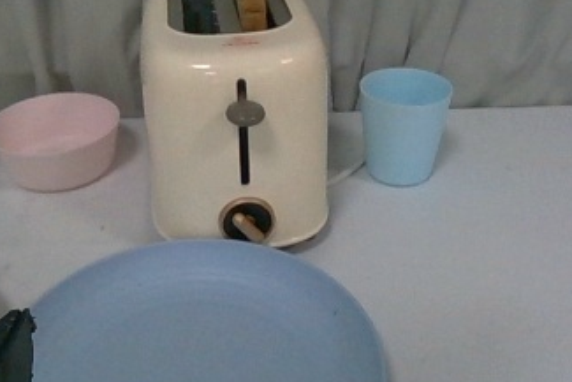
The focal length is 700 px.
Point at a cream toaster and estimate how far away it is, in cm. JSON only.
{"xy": [236, 99], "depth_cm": 45.0}
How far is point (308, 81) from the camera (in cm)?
46.7
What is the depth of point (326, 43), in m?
0.66
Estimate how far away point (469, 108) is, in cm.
73.0
